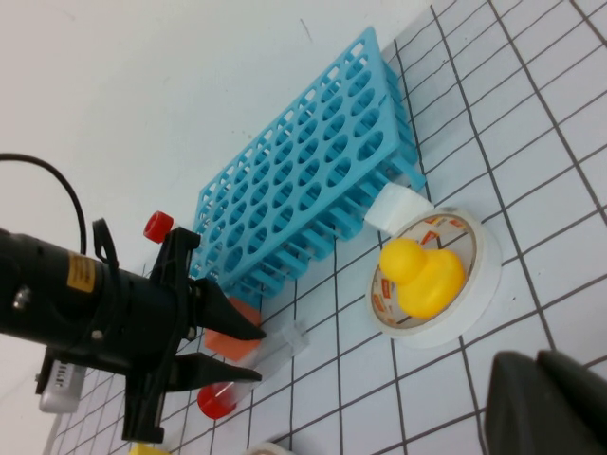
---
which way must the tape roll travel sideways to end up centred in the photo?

left

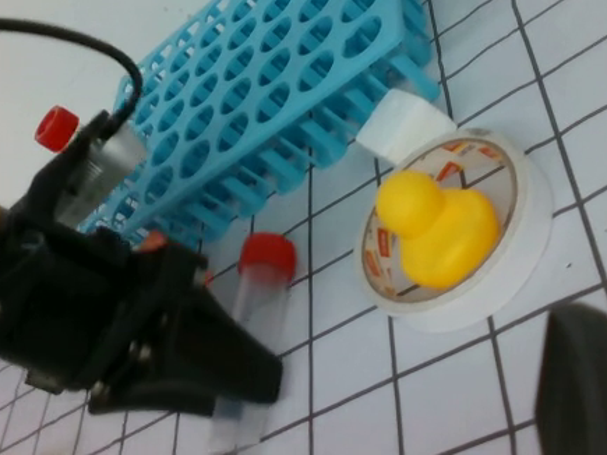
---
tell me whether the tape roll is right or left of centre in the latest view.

right

